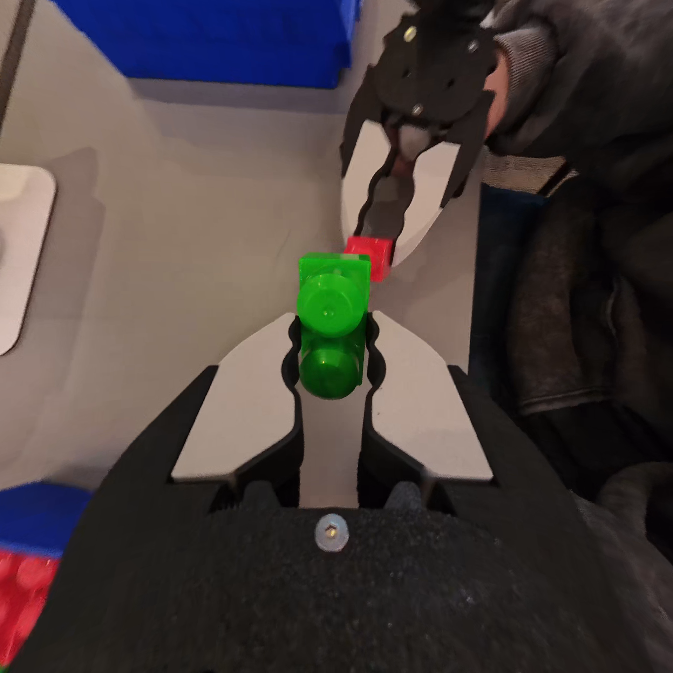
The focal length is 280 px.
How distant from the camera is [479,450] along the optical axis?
0.067 m

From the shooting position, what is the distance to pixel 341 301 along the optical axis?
4.34 inches

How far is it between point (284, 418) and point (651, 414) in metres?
0.400

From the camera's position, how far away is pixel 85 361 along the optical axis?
1.006 ft

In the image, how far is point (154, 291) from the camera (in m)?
0.312

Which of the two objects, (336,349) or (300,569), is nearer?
(300,569)

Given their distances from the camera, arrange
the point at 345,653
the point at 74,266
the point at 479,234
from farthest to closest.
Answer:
the point at 479,234 → the point at 74,266 → the point at 345,653

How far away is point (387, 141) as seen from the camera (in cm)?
20.7

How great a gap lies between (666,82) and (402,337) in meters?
0.357

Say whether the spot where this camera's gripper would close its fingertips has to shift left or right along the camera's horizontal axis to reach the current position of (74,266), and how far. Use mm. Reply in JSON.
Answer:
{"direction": "left", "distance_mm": 296}

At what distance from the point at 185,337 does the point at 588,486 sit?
0.511 meters

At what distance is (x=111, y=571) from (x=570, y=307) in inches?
18.18

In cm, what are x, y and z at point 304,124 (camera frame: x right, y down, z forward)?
(-3.7, -24.4, 32.6)

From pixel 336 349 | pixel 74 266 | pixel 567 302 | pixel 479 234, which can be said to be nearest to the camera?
pixel 336 349

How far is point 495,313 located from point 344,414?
281 mm

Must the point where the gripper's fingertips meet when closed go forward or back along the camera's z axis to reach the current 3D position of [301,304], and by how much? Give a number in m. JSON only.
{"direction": "back", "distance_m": 0.029}

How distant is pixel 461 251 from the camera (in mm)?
298

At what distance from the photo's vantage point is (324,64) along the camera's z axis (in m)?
0.299

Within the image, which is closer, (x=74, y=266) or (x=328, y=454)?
(x=328, y=454)

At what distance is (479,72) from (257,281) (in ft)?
0.796

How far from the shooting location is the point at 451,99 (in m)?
0.185

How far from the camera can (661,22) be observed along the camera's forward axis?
22.0 cm

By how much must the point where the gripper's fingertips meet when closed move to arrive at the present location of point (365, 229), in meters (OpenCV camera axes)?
(0.032, -0.107, 0.163)

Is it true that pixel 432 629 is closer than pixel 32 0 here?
Yes

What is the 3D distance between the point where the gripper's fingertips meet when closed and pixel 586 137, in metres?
0.340

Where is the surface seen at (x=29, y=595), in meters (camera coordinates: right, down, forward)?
(-0.229, 0.193, 0.211)

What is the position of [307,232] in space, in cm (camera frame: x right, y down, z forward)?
(-3.2, -11.5, 31.0)
